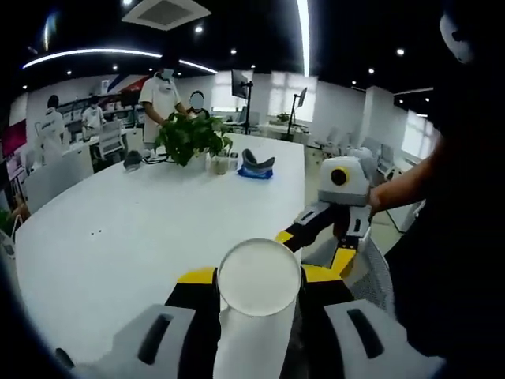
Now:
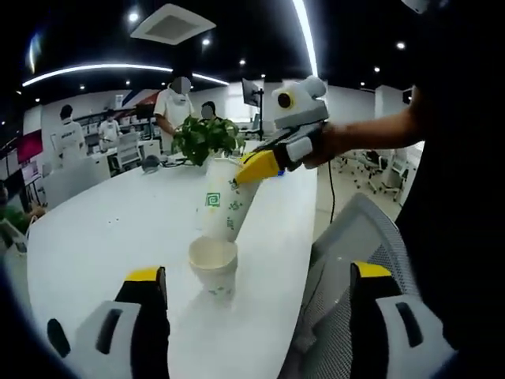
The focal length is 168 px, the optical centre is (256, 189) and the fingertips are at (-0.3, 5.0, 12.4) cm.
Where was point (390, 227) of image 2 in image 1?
[381, 262]
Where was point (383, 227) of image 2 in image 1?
[373, 262]
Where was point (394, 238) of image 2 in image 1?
[382, 270]
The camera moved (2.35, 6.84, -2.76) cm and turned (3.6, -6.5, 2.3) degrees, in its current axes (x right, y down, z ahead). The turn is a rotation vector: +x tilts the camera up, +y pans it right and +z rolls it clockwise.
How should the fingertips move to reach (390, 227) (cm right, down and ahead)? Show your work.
Match in image 1: (381, 262)
Lens distortion: too large to triangulate
Estimated depth ≈ 19.8 cm
Right of the camera ≈ 21.5 cm
Down from the camera ≈ 6.1 cm
From the fingertips = (right, down, depth) - fingertips = (21.5, 6.1, 19.8) - (-0.3, 5.0, 12.4) = (21.8, 1.1, 7.4) cm
Between the fingers? no
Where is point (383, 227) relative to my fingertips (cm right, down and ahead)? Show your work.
Match in image 1: (373, 262)
Lens distortion: too large to triangulate
Estimated depth ≈ 21.5 cm
Right of the camera ≈ 21.1 cm
Down from the camera ≈ 6.5 cm
From the fingertips = (right, down, depth) - fingertips = (21.1, 6.5, 21.5) - (-0.3, 5.0, 12.4) = (21.4, 1.5, 9.1) cm
Between the fingers? no
